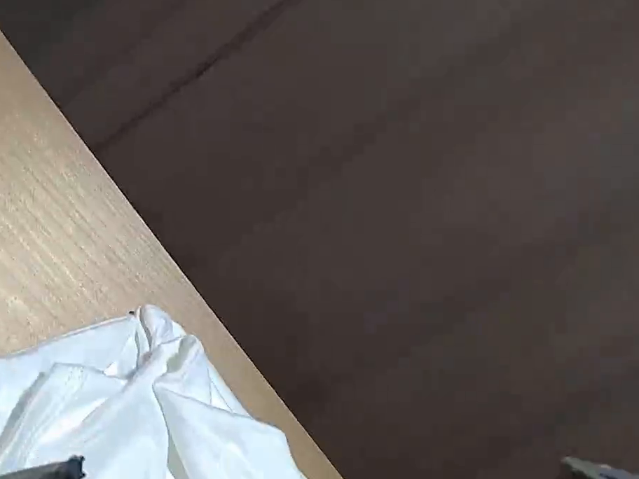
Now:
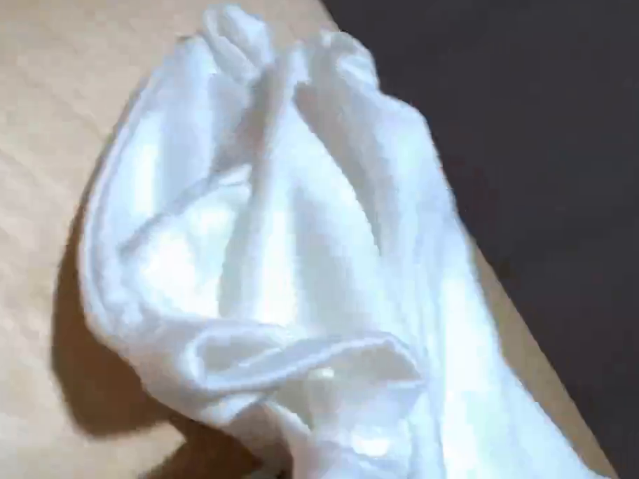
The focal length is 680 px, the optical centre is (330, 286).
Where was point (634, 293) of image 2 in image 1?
[427, 402]
